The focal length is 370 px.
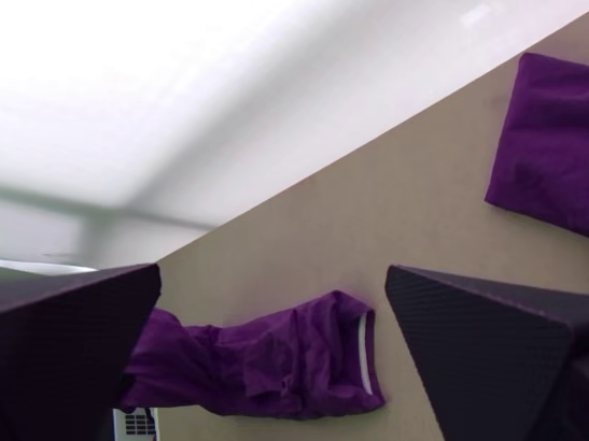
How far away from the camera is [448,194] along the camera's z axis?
1.285 feet

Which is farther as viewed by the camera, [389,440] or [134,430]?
[134,430]

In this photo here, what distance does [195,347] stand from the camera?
1.643 ft

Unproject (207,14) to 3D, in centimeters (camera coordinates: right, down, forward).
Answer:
(-9.5, -22.5, 35.3)

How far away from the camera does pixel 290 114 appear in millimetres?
553

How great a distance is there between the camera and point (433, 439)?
34.6cm

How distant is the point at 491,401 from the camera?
61mm

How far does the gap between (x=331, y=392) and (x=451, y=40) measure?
0.484 m

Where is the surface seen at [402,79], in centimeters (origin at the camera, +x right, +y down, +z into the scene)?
(16.1, -20.4, 50.0)

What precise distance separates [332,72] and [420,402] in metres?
0.435

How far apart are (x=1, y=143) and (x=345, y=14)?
0.580 meters

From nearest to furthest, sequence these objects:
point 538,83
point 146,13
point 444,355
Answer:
point 444,355 < point 538,83 < point 146,13

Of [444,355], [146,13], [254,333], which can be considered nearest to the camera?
[444,355]

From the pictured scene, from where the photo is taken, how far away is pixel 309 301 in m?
0.482

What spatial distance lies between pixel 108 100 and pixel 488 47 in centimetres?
55.3

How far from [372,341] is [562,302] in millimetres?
406

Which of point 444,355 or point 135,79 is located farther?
point 135,79

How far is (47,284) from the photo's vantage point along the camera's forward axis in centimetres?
6.2

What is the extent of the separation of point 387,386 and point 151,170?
53.0 centimetres

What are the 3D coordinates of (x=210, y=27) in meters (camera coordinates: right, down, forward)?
(-0.094, -0.218, 0.371)

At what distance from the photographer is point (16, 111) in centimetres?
41.7

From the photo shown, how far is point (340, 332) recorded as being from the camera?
1.482 feet
